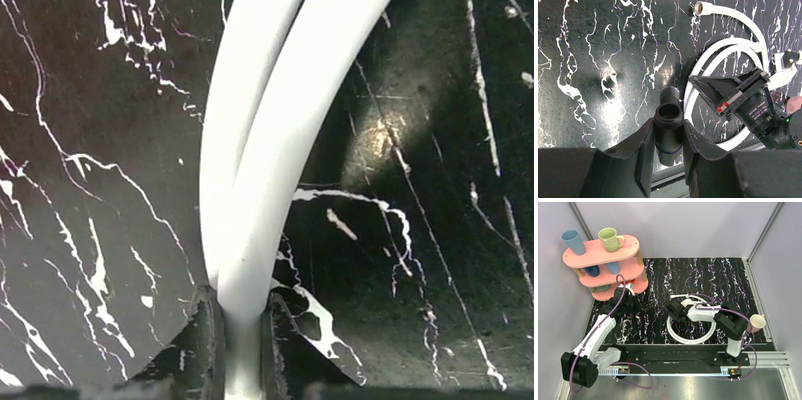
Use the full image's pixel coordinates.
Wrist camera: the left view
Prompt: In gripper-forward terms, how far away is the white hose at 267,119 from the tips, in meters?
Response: 0.006 metres.

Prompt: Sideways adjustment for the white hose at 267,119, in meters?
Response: Right 0.005 metres.

